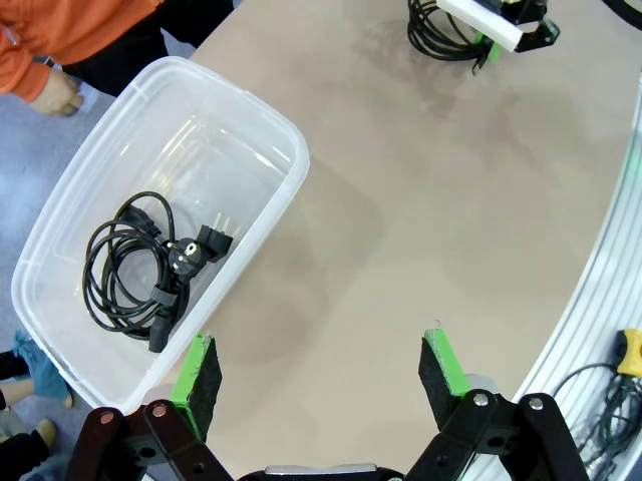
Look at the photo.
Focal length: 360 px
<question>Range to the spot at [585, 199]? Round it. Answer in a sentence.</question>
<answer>Seen from the camera, the spot at [585, 199] lies at a depth of 39 centimetres.</answer>
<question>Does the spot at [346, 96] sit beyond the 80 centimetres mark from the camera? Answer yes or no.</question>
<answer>No</answer>
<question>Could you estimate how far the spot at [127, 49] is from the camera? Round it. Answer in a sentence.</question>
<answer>The spot at [127, 49] sits 57 centimetres from the camera.</answer>
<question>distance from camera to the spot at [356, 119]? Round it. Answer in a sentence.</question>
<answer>The spot at [356, 119] lies at roughly 42 centimetres from the camera.</answer>
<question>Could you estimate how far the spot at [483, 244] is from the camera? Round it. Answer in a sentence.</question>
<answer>Looking through the camera, the spot at [483, 244] is about 39 centimetres away.</answer>
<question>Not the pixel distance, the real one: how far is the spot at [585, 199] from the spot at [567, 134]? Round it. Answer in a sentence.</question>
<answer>The real-world distance between the spot at [585, 199] and the spot at [567, 134] is approximately 9 centimetres.</answer>
